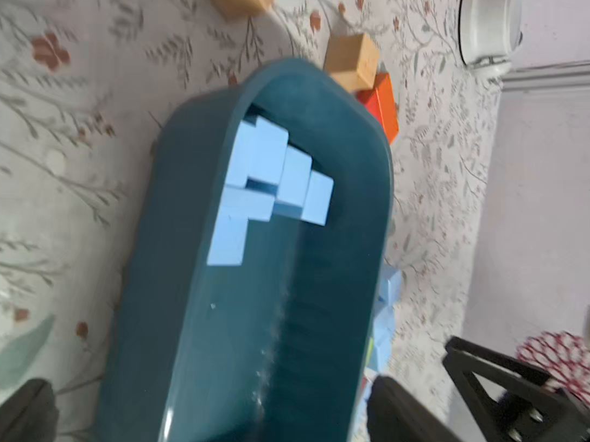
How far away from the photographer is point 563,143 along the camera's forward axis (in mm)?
837

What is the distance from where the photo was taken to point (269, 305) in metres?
0.26

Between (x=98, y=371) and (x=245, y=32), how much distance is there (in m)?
0.19

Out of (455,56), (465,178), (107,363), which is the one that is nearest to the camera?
(107,363)

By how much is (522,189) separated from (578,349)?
28.6 centimetres

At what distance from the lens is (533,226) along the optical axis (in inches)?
33.29

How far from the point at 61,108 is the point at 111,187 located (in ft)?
0.13

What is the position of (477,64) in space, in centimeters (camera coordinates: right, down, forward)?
(25.5, -21.6, 57.8)

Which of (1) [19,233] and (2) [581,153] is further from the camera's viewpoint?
(2) [581,153]

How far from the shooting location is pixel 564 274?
812mm

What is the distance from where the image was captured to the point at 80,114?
0.456 feet

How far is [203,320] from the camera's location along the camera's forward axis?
0.677 ft

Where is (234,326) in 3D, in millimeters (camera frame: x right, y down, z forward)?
(-39, 61, 228)

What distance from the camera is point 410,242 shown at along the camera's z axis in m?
0.47

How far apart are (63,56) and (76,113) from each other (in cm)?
2.2

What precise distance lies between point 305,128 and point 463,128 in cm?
42.2

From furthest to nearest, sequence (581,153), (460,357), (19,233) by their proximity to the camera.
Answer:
(581,153)
(460,357)
(19,233)

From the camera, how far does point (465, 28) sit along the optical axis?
52.1cm

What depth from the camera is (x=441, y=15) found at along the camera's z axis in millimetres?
436

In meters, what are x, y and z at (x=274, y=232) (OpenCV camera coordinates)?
(-0.016, 0.007, 0.245)

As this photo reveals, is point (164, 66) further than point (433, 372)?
No

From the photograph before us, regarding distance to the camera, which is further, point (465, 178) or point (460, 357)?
point (465, 178)
